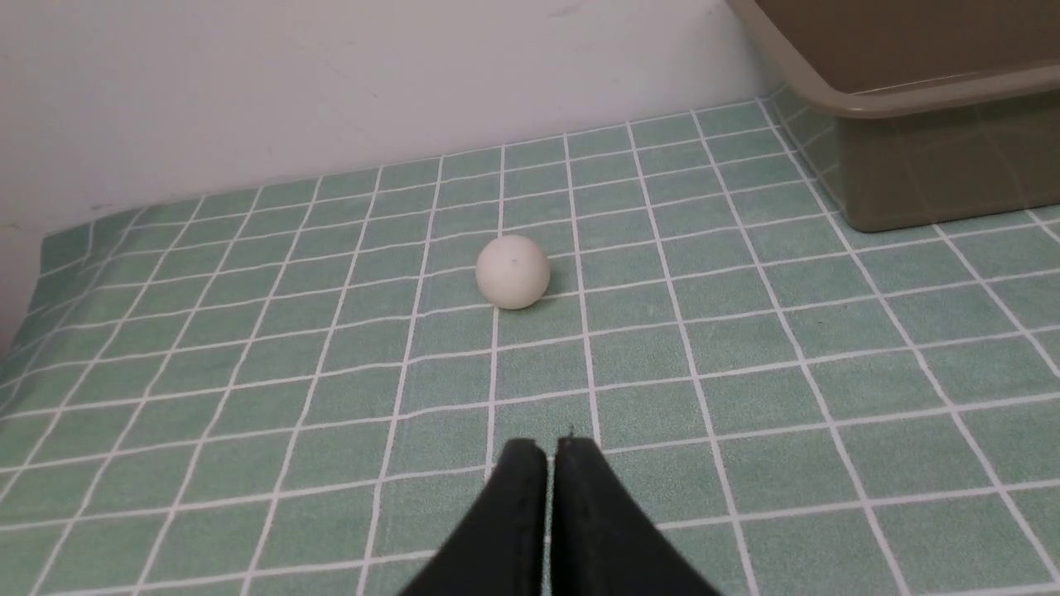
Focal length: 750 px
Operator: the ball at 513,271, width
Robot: 4.0 cm
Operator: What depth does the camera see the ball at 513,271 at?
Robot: 38.7 cm
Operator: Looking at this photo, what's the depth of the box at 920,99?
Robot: 34.0 cm
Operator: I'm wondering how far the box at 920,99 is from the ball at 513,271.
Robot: 20.6 cm
